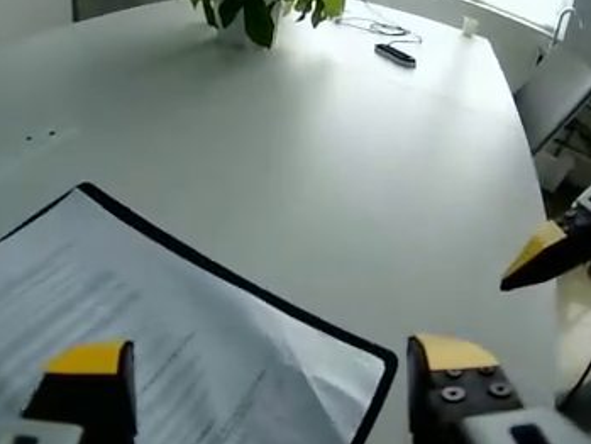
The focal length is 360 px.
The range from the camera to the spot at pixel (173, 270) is 250mm.
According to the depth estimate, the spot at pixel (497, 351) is 238mm from the camera.
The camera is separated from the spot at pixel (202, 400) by 181mm.
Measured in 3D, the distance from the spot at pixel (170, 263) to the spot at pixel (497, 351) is 263mm.
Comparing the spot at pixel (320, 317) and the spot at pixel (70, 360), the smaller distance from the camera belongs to the spot at pixel (70, 360).
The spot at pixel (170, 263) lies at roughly 255mm from the camera.
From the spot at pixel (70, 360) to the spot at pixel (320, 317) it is 187mm.
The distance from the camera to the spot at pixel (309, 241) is 302mm.
